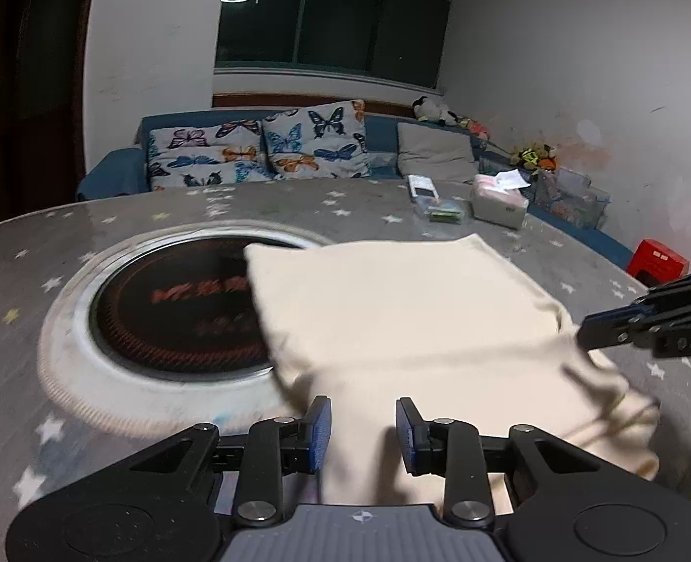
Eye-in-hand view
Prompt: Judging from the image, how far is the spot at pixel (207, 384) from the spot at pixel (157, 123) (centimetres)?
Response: About 196.5 cm.

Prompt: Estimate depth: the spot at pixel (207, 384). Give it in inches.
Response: About 8.5 in.

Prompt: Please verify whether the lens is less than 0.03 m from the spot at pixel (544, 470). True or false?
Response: False.

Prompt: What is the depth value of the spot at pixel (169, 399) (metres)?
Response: About 0.200 m.

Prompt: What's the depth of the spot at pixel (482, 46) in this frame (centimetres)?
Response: About 248.5 cm.

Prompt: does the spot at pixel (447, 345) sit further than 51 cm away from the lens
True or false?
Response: False.

